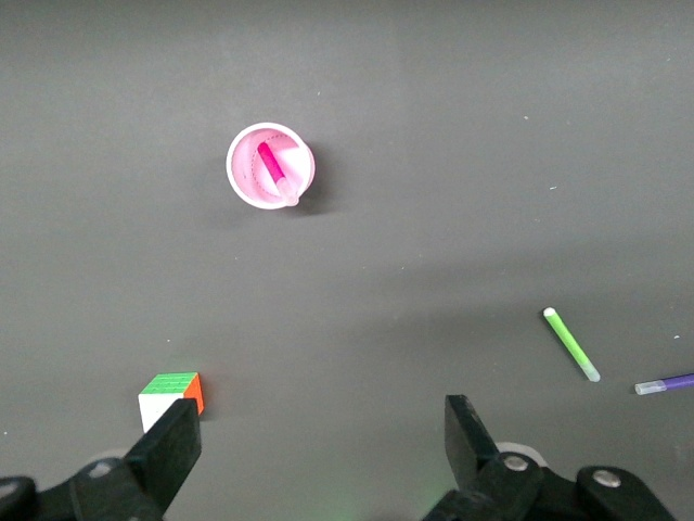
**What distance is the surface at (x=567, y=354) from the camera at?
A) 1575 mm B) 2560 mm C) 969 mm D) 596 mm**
D

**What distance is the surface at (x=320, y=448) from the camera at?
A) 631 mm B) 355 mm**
A

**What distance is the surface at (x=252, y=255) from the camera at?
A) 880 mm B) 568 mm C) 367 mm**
B

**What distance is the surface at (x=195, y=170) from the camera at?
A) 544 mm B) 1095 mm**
A

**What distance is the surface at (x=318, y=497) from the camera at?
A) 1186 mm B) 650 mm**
B

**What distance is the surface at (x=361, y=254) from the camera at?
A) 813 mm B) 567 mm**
B

